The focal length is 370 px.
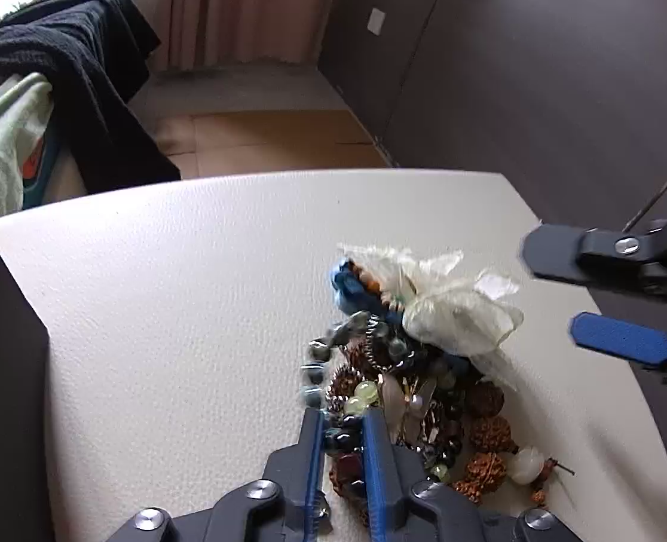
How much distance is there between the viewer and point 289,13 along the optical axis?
119.0 centimetres

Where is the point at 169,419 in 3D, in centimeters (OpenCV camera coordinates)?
(-6.6, 5.7, 12.7)

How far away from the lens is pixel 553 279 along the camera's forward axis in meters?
0.101

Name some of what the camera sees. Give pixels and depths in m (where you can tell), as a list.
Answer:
- black blanket (80, 70): 0.409 m
- sheer cream fabric flower (451, 302): 0.126 m
- white table (195, 290): 0.167 m
- dark bead bracelet (342, 440)

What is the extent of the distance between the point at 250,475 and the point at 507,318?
0.120 meters

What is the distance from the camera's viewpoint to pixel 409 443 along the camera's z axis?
12.0 cm

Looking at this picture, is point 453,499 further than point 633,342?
No

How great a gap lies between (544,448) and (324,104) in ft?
4.363

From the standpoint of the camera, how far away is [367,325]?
145 mm

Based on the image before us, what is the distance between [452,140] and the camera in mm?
826

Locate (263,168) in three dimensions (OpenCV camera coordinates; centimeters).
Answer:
(-18.6, -27.7, 95.0)

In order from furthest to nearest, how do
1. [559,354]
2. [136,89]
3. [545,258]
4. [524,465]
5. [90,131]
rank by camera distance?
[136,89] → [90,131] → [559,354] → [524,465] → [545,258]

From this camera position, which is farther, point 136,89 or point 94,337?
point 136,89

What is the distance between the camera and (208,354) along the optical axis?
0.148 metres

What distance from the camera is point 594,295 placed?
0.520 m

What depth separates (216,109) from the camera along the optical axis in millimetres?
1119

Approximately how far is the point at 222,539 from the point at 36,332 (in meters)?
0.129

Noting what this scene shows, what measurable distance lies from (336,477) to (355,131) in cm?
120.0
